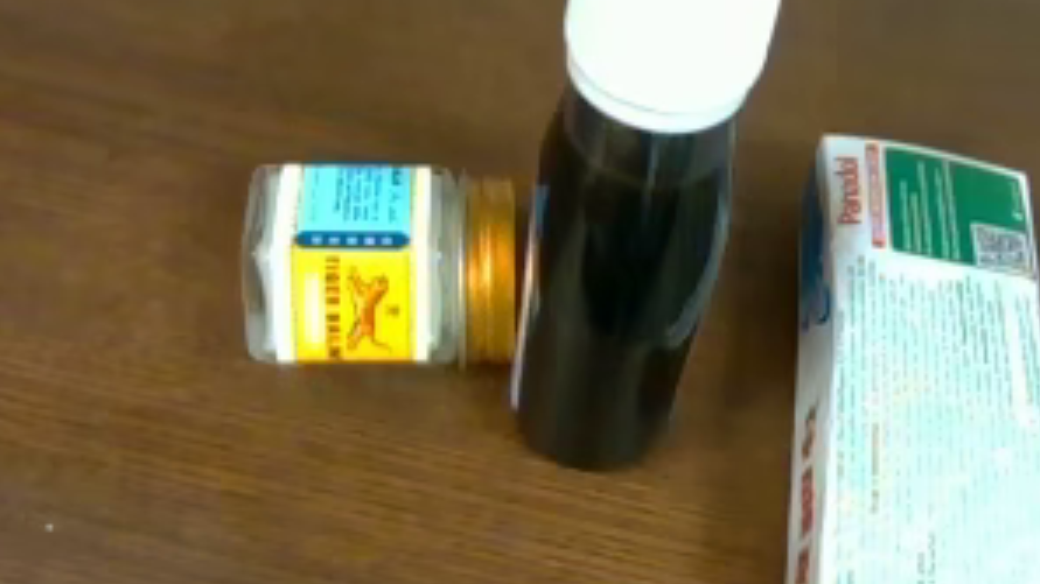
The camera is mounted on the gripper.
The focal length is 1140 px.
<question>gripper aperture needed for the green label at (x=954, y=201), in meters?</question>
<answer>0.034 meters.</answer>
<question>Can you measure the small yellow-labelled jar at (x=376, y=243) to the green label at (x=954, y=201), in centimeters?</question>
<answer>12.9 centimeters.</answer>
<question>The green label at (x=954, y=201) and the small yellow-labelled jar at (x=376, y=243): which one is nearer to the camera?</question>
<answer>The small yellow-labelled jar.</answer>
